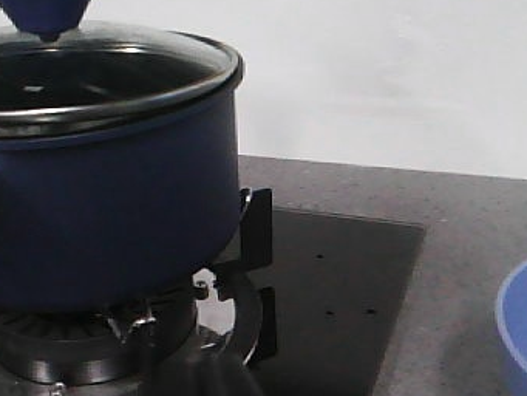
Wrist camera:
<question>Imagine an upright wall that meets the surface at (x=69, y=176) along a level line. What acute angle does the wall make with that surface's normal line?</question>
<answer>~89 deg.</answer>
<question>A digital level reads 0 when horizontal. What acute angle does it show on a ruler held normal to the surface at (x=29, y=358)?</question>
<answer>~6 deg.</answer>
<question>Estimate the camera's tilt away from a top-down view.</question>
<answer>~65 deg.</answer>
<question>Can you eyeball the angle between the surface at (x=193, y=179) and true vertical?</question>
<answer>~1 deg.</answer>
